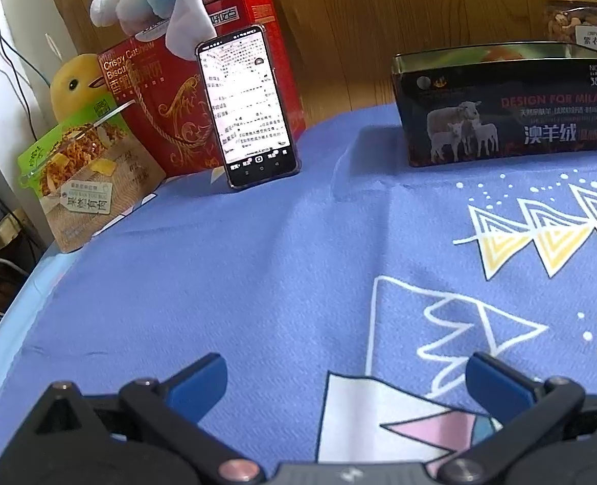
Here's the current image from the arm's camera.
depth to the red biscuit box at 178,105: 16.4 inches
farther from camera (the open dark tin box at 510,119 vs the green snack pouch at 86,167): the green snack pouch
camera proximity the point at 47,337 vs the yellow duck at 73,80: the point at 47,337
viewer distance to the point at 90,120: 15.8 inches
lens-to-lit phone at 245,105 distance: 14.3 inches
